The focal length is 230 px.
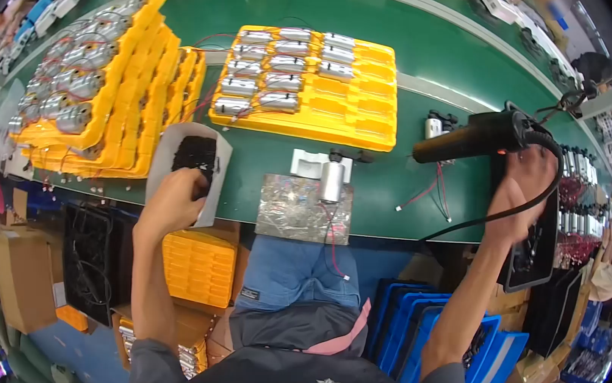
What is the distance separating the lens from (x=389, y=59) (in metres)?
0.40

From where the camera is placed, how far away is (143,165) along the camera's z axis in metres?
0.27

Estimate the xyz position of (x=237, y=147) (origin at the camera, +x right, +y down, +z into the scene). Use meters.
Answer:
(-0.116, -0.075, 0.379)

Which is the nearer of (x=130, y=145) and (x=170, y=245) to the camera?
(x=130, y=145)

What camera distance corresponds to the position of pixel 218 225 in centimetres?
87.2

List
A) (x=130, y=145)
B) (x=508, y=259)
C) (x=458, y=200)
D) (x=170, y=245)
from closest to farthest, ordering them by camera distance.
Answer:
(x=130, y=145) → (x=508, y=259) → (x=458, y=200) → (x=170, y=245)

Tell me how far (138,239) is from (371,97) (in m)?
0.43

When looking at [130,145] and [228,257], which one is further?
[228,257]

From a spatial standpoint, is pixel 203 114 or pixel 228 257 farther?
pixel 228 257

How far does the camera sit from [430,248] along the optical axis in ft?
3.68

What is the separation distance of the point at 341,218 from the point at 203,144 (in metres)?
0.26

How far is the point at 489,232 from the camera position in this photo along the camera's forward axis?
22.8 centimetres

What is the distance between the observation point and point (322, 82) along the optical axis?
38.3 centimetres

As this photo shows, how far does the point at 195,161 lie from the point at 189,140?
0.125 feet

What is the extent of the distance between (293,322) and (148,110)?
449mm

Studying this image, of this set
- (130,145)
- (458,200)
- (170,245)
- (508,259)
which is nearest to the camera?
(130,145)

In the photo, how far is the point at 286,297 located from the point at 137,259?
29.4 cm

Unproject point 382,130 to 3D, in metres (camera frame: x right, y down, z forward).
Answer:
(0.134, -0.106, 0.383)

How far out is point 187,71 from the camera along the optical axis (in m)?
0.34

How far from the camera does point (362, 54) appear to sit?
41.2 cm

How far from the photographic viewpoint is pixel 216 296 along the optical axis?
0.75 m

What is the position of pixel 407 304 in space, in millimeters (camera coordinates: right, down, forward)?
(394, 433, 758)

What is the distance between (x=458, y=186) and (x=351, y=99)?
0.29 m
